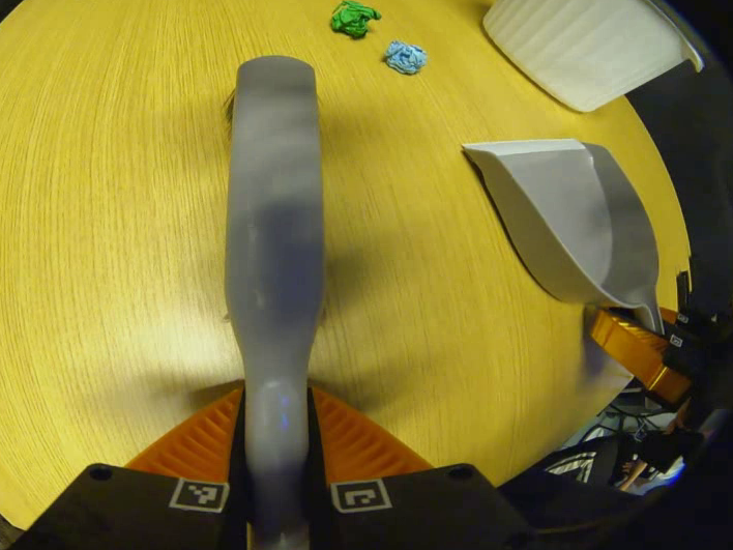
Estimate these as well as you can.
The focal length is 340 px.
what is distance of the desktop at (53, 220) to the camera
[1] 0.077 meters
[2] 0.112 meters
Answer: 2
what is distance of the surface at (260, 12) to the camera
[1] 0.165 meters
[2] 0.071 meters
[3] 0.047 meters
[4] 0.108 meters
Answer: 1
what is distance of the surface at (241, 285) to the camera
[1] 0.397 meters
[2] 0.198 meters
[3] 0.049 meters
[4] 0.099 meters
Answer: 4
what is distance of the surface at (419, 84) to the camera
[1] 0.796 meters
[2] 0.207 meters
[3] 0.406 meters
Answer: 2
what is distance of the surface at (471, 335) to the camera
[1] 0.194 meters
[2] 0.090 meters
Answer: 1
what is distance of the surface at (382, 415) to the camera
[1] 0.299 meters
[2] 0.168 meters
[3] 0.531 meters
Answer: 2
